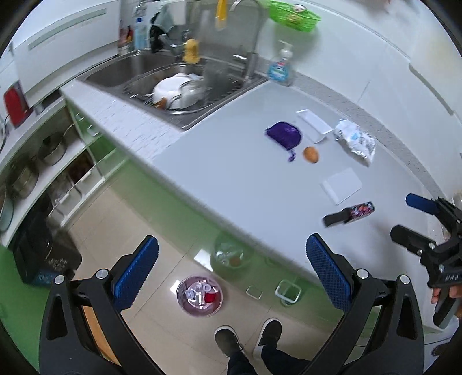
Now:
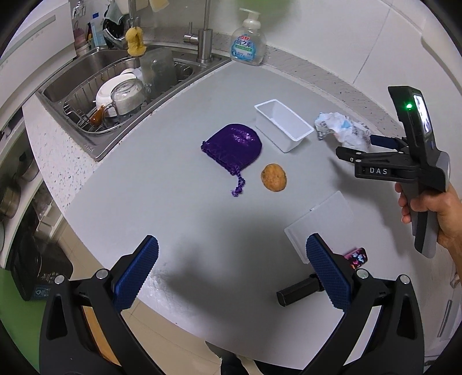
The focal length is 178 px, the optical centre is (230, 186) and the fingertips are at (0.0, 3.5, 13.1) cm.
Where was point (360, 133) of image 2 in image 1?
[364, 142]
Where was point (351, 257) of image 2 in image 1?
[362, 204]
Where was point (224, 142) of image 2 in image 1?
[280, 131]
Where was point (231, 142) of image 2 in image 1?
[284, 131]
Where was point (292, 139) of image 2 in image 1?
[321, 133]
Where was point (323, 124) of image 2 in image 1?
[340, 133]
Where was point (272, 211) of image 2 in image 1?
[312, 172]
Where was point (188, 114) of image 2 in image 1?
[249, 113]
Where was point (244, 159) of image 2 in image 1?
[293, 142]
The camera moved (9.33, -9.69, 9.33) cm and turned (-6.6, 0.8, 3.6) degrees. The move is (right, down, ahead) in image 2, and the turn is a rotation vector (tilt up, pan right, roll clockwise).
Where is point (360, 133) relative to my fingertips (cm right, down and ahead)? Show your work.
Same point in image 1: (364, 142)
Lens distortion: too large to triangulate
Depth by eye ≈ 21.8 cm
Right of the camera ≈ 20.8 cm
Down from the camera ≈ -8.5 cm
Offset = (right, down, depth) - fingertips = (20.8, -8.5, 21.8) - (0.0, 3.5, 13.1) = (20.8, -12.0, 8.7) cm
Would closing now pinch that exact spot? no
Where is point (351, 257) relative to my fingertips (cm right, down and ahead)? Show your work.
Same point in image 1: (362, 204)
Lens distortion: too large to triangulate
Depth by eye ≈ 16.1 cm
Right of the camera ≈ 14.2 cm
Down from the camera ≈ 8.4 cm
Offset = (right, down, depth) - fingertips = (14.2, 8.4, 16.1) - (0.0, 3.5, 13.1) = (14.2, 4.9, 3.0) cm
Would closing now pinch that exact spot? no
